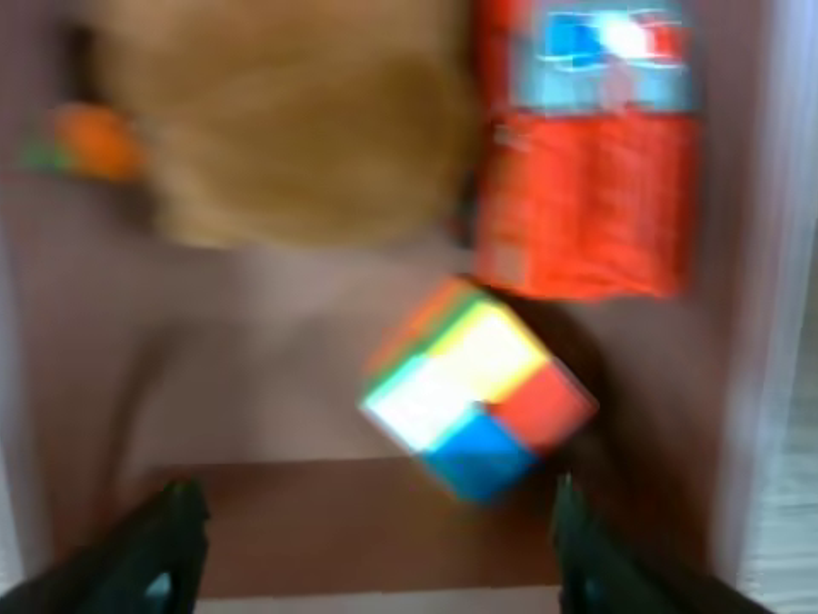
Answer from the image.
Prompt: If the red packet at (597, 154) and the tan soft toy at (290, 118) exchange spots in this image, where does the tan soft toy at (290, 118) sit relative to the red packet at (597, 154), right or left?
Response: right

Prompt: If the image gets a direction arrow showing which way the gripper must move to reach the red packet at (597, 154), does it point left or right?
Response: right

